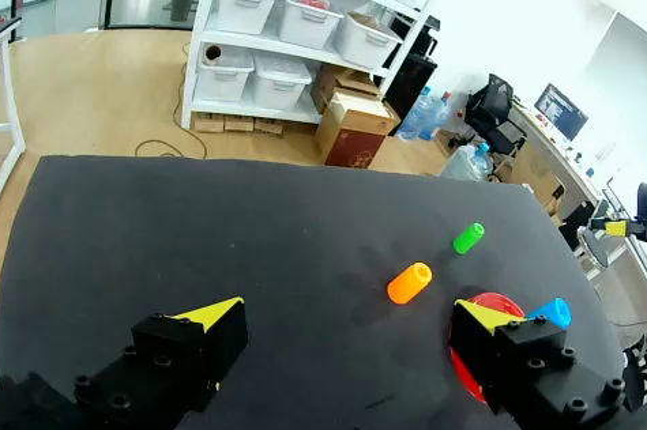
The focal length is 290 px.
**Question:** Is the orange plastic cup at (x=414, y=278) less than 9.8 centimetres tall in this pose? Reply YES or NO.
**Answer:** YES

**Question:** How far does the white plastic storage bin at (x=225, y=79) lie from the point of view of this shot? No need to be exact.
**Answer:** 135 centimetres

